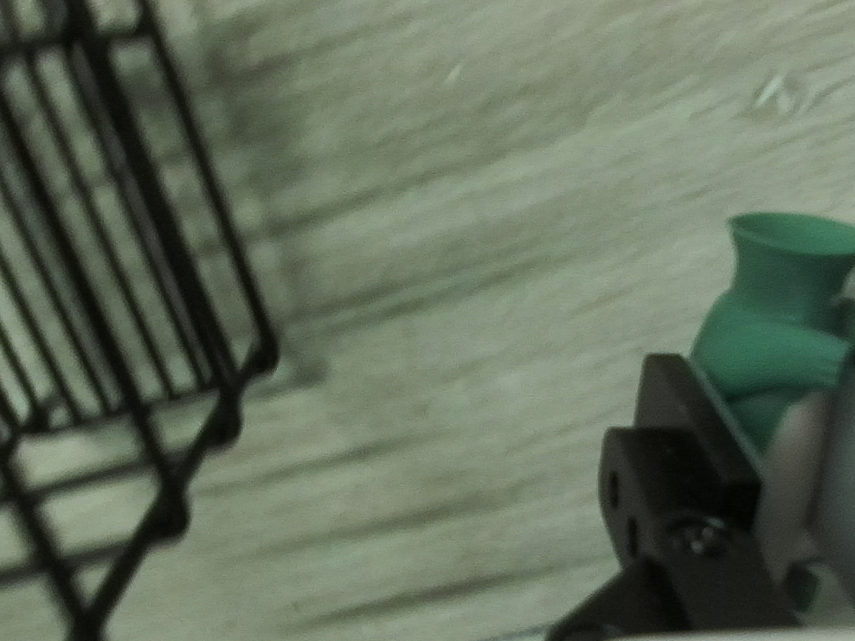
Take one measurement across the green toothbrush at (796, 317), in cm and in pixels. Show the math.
Real size ≈ 3.1 cm
Edge pixels: (729, 228), (840, 375)
Size in the image = √((840 - 729)² + (375 - 228)²) = 184 px
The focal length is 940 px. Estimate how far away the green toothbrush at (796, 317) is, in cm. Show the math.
Distance from the camera = focal length × real size / size in the image = 940 × 3.1 / 184 = 15.8 cm
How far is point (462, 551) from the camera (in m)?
0.21
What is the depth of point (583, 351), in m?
0.18
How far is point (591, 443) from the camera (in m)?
0.19
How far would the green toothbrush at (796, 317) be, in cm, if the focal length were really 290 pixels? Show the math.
Distance from the camera = focal length × real size / size in the image = 290 × 3.1 / 184 = 4.9 cm
